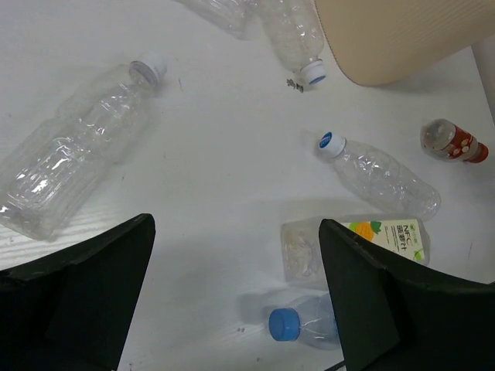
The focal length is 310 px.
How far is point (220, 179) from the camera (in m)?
0.36
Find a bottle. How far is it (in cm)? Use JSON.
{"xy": [49, 175], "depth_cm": 28.3}
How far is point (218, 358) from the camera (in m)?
0.33
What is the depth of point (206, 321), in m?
0.33
